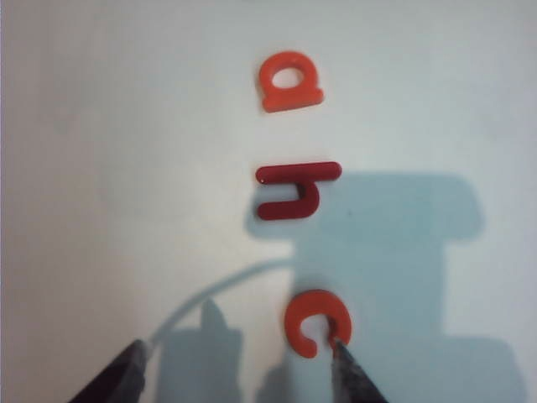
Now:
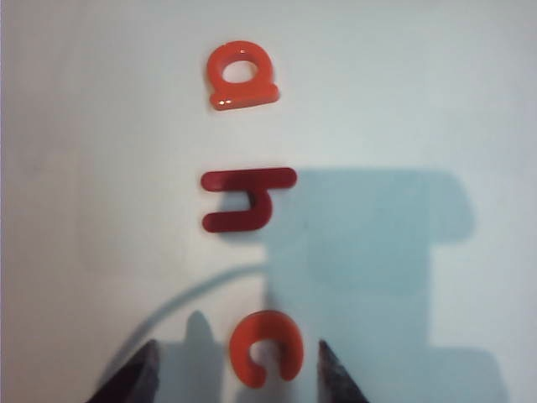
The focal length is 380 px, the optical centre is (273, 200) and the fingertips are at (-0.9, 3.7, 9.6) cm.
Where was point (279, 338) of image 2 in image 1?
[328, 314]
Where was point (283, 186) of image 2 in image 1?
[329, 179]
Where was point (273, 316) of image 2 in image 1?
[322, 294]
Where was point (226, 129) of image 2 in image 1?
[276, 128]
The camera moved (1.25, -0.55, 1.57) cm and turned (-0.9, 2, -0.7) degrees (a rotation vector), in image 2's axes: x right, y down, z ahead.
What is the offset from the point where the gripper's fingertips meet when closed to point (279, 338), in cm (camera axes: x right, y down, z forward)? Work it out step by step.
In image 1: (328, 314)
Lens distortion: small
With the camera's turn undone = (328, 314) rotated by (0.9, -2, 0.7) degrees = (313, 308)
Disparity in x = 313 − 279 = 34 px
Pixels from centre = 313 − 273 = 40 px
Depth = (focal length × move right − pixels from centre × move ahead) ÷ disparity = (380 × 1.25 − 40 × 1.57) ÷ 34 = (475 − 62.8) ÷ 34 = 412.2 ÷ 34 = 12.1 cm
Right of the camera = (x − centre x) × depth ÷ focal length = (279 − 273) × 12.1 ÷ 380 = 0.2 cm
Down from the camera = (y − centre y) × depth ÷ focal length = (338 − 200) × 12.1 ÷ 380 = 4.4 cm
Offset = (right, down, depth) − fingertips = (0.2, 4.4, 12.1) − (-0.9, 3.7, 9.6) = (1.1, 0.7, 2.5) cm
Between the fingers? no
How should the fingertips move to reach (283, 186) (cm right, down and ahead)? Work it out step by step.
In image 1: (329, 179)
Lens distortion: small
With the camera's turn undone = (329, 179) rotated by (0.9, -2, 0.7) degrees = (316, 174)
Disparity in x = 316 − 283 = 33 px
Pixels from centre = 316 − 273 = 43 px
Depth = (focal length × move right − pixels from centre × move ahead) ÷ disparity = (380 × 1.25 − 43 × 1.57) ÷ 33 = (475 − 67.51) ÷ 33 = 407.49 ÷ 33 = 12.3 cm
Right of the camera = (x − centre x) × depth ÷ focal length = (283 − 273) × 12.3 ÷ 380 = 0.3 cm
Down from the camera = (y − centre y) × depth ÷ focal length = (186 − 200) × 12.3 ÷ 380 = -0.5 cm
Offset = (right, down, depth) − fingertips = (0.3, -0.5, 12.3) − (-0.9, 3.7, 9.6) = (1.2, -4.2, 2.7) cm
Between the fingers? no
